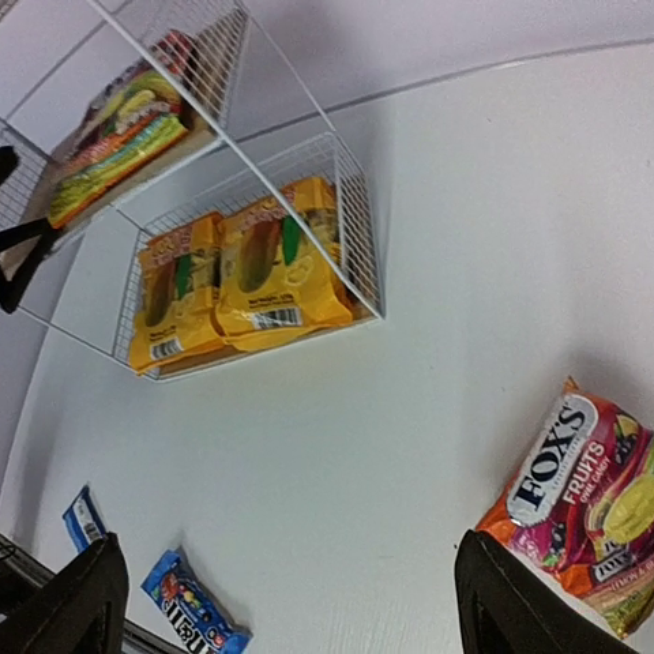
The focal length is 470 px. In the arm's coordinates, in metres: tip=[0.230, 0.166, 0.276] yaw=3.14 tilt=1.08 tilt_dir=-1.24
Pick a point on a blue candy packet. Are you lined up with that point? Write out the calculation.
Blue candy packet: pixel (199, 623)
Spot straight below the gripper: (491, 554)
Offset right in the image: about -0.270 m
Offset up in the image: about -0.052 m
Image right, in the arm's axes = (cos(yaw), sin(yaw)) = (cos(3.14), sin(3.14)) = (-1.000, 0.002)
Image up, in the arm's axes = (-sin(yaw), cos(yaw)) = (-0.002, -1.000)
Move = offset right * image right + offset up * image up = -0.270 * (-1.000, 0.002) + (-0.052) * (-0.002, -1.000) = (0.270, 0.051) m
Target = tip + move = (0.230, 0.166) + (0.270, 0.051) = (0.500, 0.217) m
Distance to move = sqrt(0.270^2 + 0.051^2) = 0.275 m
Lined up (within 0.02 m)? 0.275 >= 0.02, so no
